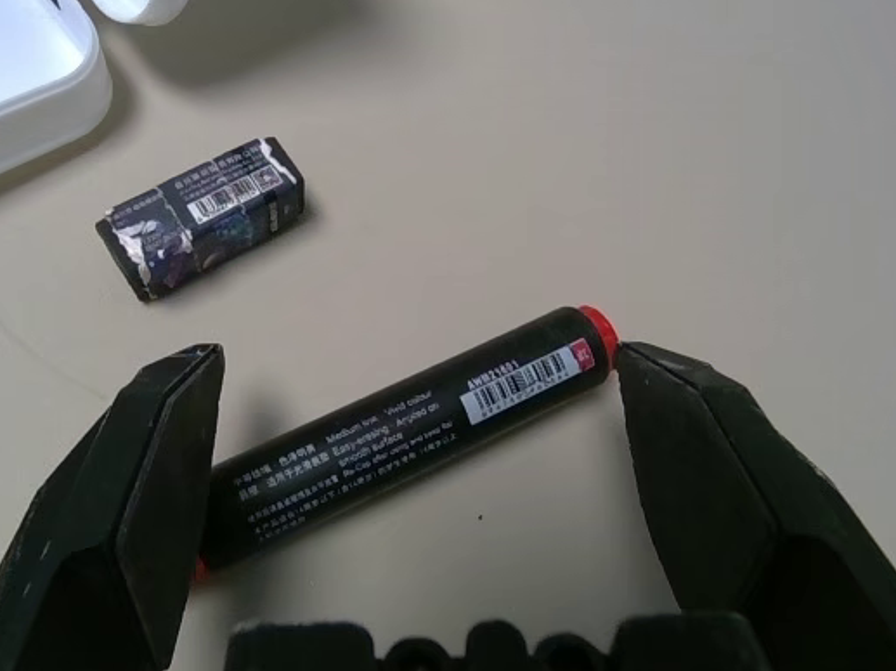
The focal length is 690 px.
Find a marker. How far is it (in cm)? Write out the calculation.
Location: (402, 427)
Opposite edges: (380, 390), (420, 473)
Apparent size = sqrt((420 - 380)^2 + (473 - 390)^2) = 92 px
Actual size: about 1.8 cm
Distance from the camera = focal length * actual size / apparent size = 690 * 1.8 / 92 = 13.5 cm
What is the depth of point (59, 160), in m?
0.154
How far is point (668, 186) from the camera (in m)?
0.164
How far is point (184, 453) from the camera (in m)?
0.100
